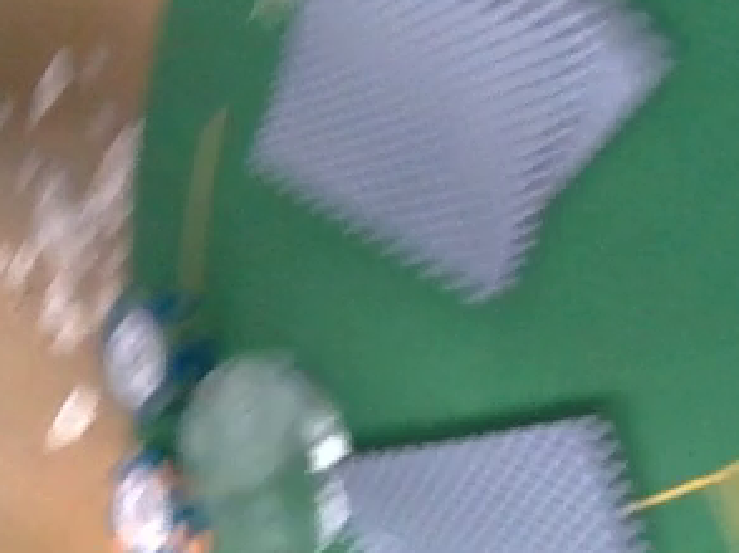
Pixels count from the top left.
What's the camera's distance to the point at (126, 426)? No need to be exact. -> 13 in
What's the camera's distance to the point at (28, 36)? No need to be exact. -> 14 in
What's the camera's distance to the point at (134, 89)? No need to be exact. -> 12 in
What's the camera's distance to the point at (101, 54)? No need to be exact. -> 13 in
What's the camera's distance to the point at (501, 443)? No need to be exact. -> 8 in
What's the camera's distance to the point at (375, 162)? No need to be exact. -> 9 in
